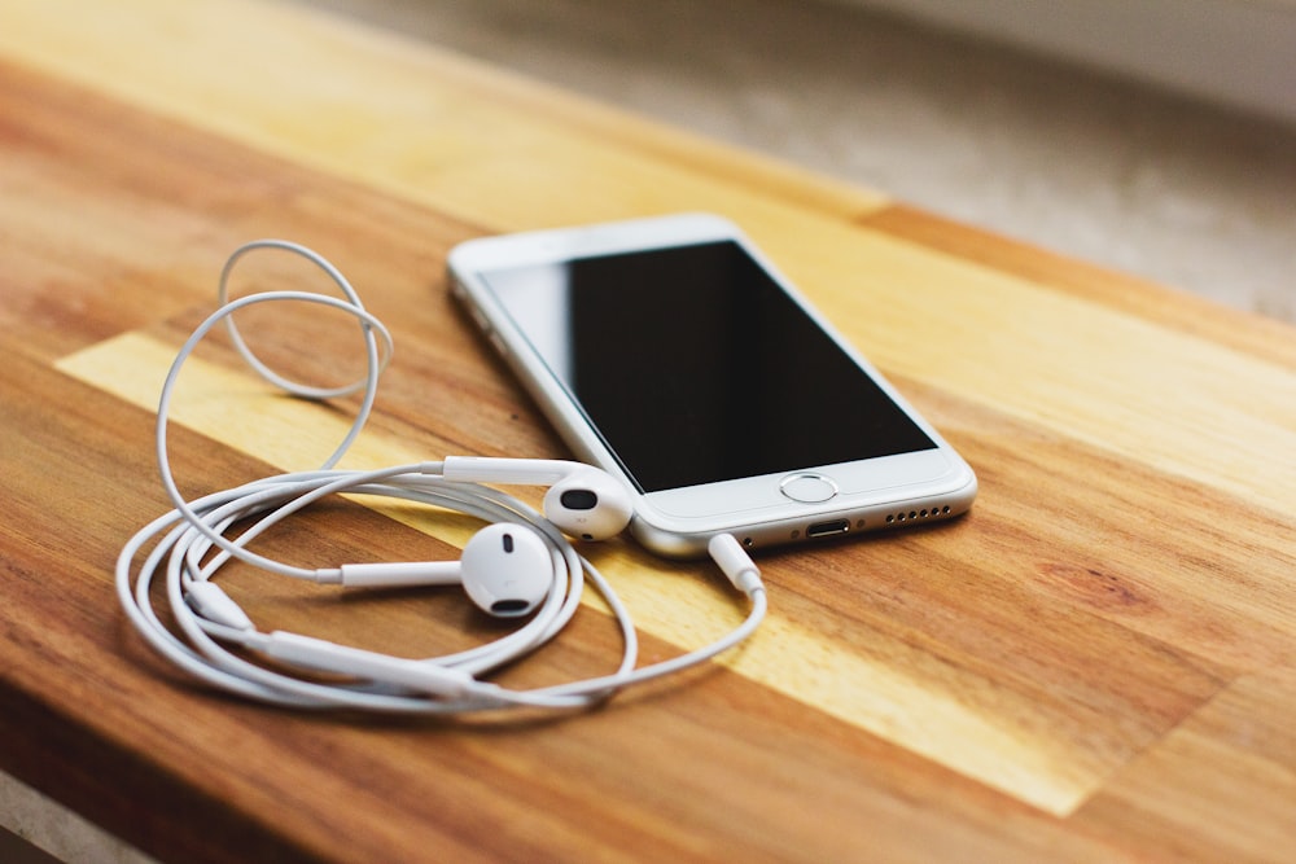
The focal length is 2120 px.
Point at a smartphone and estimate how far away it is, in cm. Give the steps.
Location: (704, 385)
Opposite edges: (459, 245), (953, 517)
Span in pixels = √((953 − 459)² + (517 − 245)²) = 564 px
Physical span ≈ 11.9 cm
Distance = focal length × physical span ÷ span in pixels = 2120 × 11.9 ÷ 564 = 44.7 cm
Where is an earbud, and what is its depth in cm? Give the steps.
Location: (481, 571)
Opposite edges: (320, 577), (551, 569)
Span in pixels = √((551 − 320)² + (577 − 569)²) = 231 px
Physical span ≈ 4.2 cm
Distance = focal length × physical span ÷ span in pixels = 2120 × 4.2 ÷ 231 = 38.5 cm
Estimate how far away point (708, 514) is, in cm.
40.6
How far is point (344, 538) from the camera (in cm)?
40.9
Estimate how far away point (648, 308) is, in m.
0.480
